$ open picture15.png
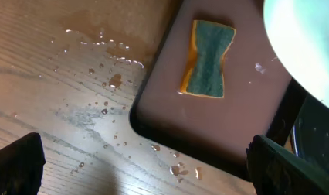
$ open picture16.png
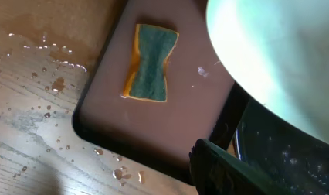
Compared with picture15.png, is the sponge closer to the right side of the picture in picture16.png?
No
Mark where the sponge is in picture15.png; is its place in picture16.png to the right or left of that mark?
Left
